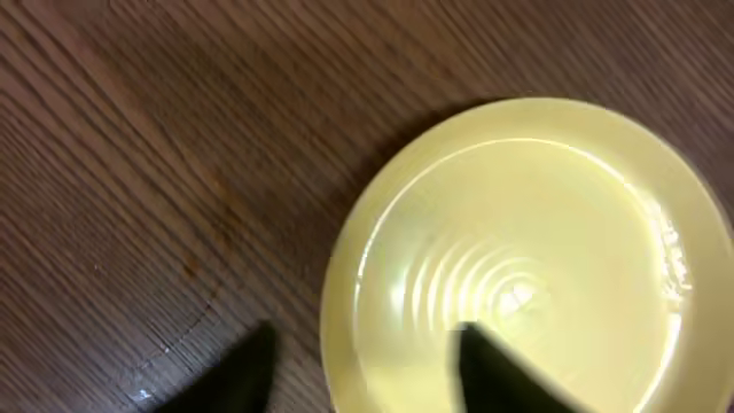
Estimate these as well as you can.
Fingertips to the pale yellow-green plate located at (517, 252), what's the distance? Roughly is fine. Reply in plain English.
=> The pale yellow-green plate located at (517, 252) sits 9 centimetres from the gripper's fingertips.
